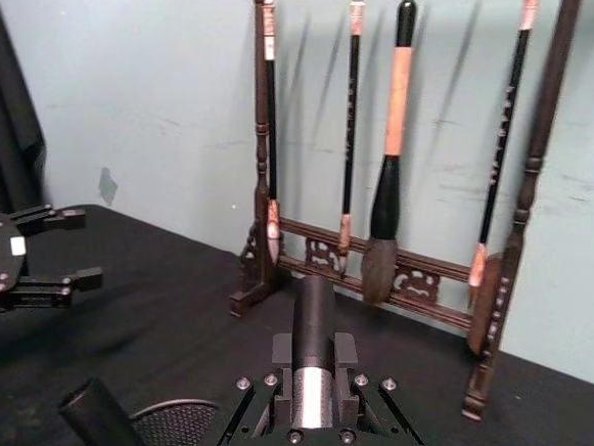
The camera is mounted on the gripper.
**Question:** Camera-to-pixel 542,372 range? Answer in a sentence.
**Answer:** I'd estimate 14.6in.

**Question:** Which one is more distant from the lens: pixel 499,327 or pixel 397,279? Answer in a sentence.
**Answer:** Pixel 397,279 is further.

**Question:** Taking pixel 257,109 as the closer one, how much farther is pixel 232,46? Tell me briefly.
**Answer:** Roughly 3.3in farther from the camera.

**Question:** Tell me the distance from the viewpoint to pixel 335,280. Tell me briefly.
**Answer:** 16.4in, roughly.

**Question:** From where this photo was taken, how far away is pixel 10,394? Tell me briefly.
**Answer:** Roughly 13.7in from the viewpoint.

